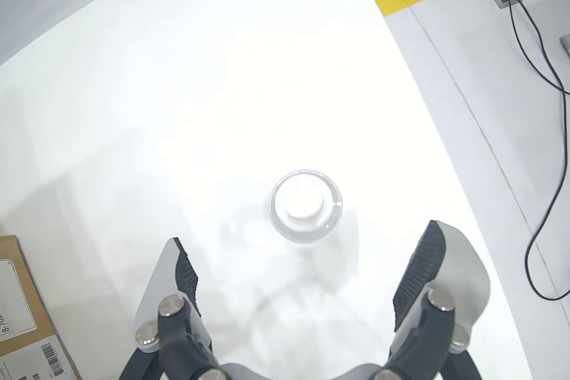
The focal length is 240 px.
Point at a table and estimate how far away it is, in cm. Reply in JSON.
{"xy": [200, 75], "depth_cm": 22.2}
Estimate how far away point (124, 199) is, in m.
0.222
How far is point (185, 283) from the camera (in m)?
0.092
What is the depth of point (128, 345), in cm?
22.2
